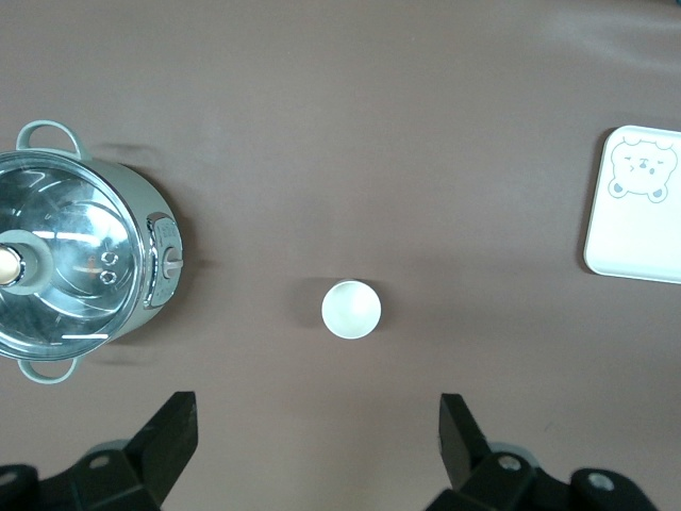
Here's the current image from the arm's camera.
The z-distance from the camera to the surface at <171, 331> is 24.3 in.
The z-distance from the camera to the surface at <608, 99> is 23.6 in.
The z-distance from the camera to the surface at <610, 20> is 23.1 in.
The z-distance from the camera to the surface at <296, 128> is 23.2 in.
The z-distance from the camera to the surface at <10, 332> is 19.1 in.
The z-distance from the camera to the surface at <192, 17> is 22.3 in.
The camera sees the surface at <68, 283> at a depth of 21.8 in.
The estimated distance from the surface at <296, 128> to the surface at <192, 17> is 8.1 in.
